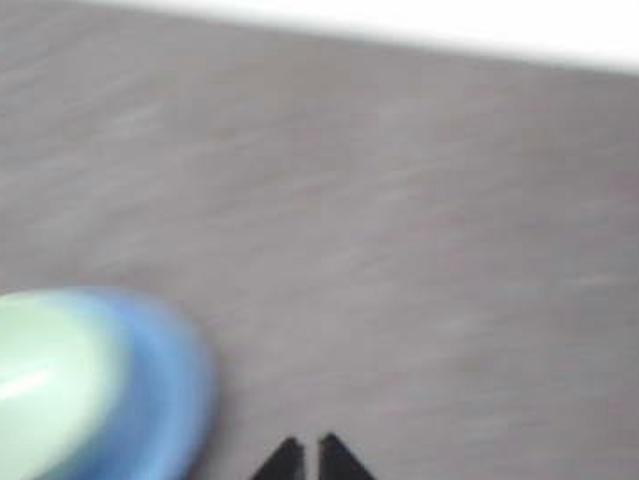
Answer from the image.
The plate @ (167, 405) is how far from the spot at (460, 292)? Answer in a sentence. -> The direct distance between the spot at (460, 292) and the plate @ (167, 405) works out to 20.3 cm.
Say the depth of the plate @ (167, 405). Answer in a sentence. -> From the viewpoint of this photo, the plate @ (167, 405) is 44.6 cm away.
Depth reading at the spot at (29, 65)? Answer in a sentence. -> The range from the camera to the spot at (29, 65) is 78.7 cm.
